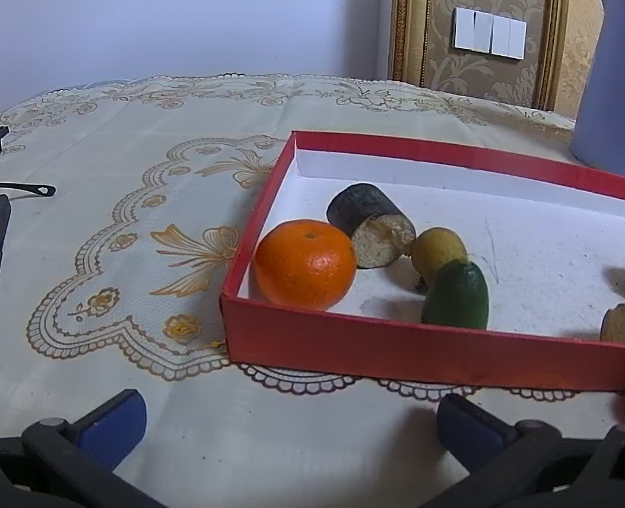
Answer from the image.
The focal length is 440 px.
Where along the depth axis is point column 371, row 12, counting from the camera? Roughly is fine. Its depth is about 33 inches.
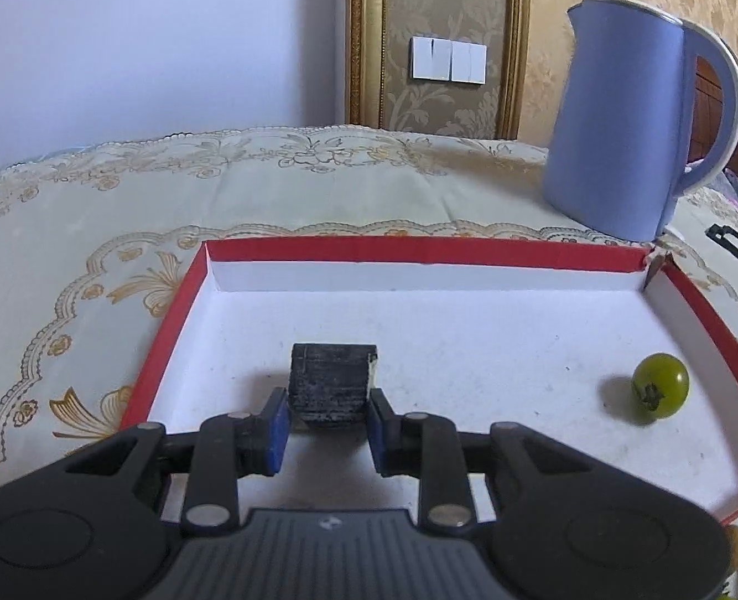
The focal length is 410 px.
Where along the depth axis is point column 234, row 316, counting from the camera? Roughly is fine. Its depth is about 9 inches.
